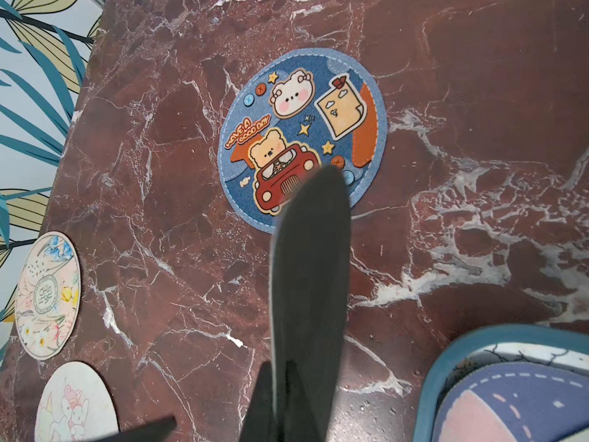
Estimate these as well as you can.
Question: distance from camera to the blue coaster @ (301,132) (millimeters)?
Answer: About 281 mm.

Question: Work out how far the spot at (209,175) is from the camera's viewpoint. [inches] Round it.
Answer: Looks like 13 in.

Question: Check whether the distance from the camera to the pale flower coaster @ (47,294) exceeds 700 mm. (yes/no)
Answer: No

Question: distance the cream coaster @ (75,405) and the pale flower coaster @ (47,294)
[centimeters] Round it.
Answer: Around 16 cm.

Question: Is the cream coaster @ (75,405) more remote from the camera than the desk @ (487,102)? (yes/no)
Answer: Yes

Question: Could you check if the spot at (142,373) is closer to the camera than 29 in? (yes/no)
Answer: Yes

